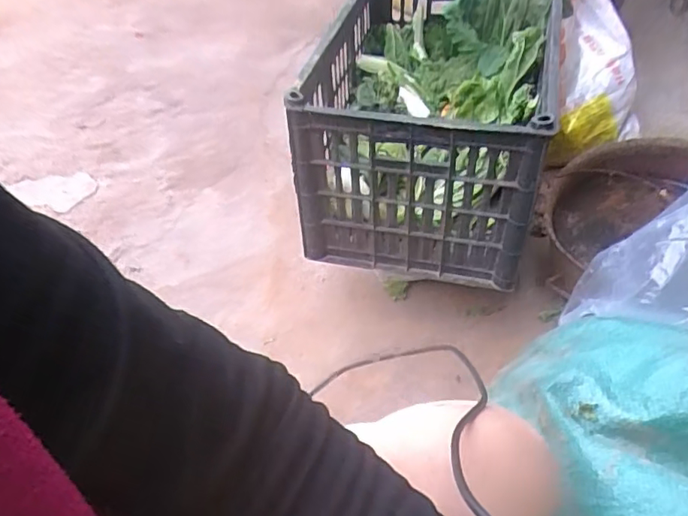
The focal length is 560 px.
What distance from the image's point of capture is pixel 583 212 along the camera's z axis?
1004 millimetres

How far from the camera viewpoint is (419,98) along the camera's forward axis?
40.45 inches

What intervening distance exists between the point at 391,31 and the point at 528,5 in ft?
0.80

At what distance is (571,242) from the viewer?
0.95 meters

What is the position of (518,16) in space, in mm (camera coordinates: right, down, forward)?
(312, -432, 997)

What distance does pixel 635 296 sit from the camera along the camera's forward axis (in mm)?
617

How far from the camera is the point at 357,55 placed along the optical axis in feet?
3.38

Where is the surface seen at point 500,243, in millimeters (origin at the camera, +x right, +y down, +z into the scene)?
(222, -20, 792)

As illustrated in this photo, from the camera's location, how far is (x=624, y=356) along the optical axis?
1.722 feet

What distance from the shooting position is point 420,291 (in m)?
1.05

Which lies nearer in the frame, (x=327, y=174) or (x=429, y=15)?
(x=327, y=174)

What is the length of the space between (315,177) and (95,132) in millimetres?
1175

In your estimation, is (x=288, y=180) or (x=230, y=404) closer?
(x=230, y=404)

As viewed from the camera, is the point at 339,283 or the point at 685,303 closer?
the point at 685,303

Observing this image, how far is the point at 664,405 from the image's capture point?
0.47 meters

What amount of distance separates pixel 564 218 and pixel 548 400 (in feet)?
1.82

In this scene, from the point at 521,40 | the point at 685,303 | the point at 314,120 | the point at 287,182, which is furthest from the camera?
the point at 287,182

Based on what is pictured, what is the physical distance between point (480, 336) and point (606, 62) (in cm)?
68.1

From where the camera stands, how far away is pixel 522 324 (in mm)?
976

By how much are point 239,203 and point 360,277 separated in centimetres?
39.7

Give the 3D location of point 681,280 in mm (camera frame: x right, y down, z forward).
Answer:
(347, 23, 571)

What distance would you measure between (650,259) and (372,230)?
384 mm

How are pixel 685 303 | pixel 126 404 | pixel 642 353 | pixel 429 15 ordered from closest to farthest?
pixel 126 404
pixel 642 353
pixel 685 303
pixel 429 15
